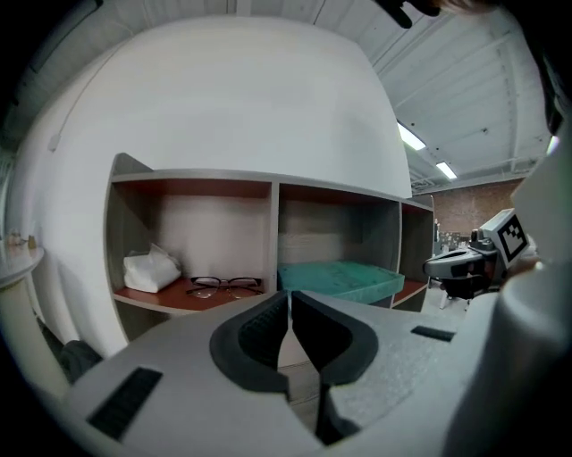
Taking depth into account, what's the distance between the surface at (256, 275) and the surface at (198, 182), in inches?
9.4 inches
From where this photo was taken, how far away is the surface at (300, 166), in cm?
34.8 centimetres
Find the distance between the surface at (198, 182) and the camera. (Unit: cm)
18.9 centimetres
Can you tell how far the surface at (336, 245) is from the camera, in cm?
37.4 centimetres
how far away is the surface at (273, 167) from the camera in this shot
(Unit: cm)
32.8 centimetres
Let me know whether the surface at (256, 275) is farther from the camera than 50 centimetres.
no
